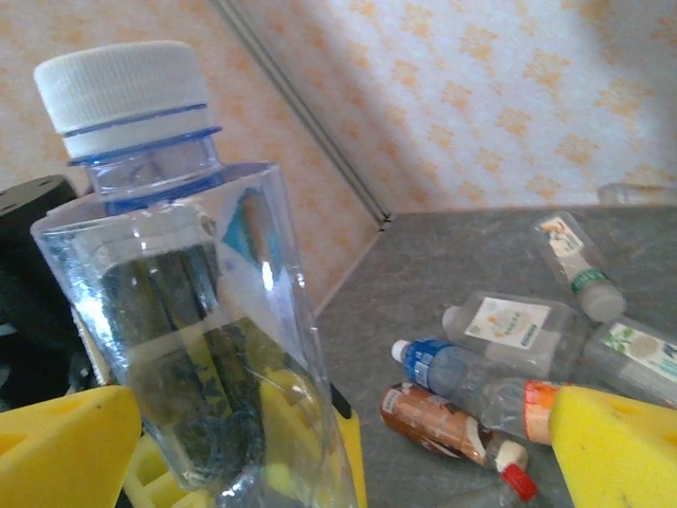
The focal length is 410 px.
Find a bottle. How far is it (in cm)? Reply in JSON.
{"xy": [534, 336], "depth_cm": 45.0}
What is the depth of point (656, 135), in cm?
48.7
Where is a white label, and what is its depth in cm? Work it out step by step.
Location: (501, 322)
Edge pixels: (476, 313), (540, 329)
Size in the image = √((540 - 476)² + (329 - 313)²) = 66 px
Real size ≈ 8.2 cm
Depth = focal length × real size / size in the image = 410 × 8.2 / 66 = 50.9 cm
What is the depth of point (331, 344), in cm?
75.2
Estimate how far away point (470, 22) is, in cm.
53.2
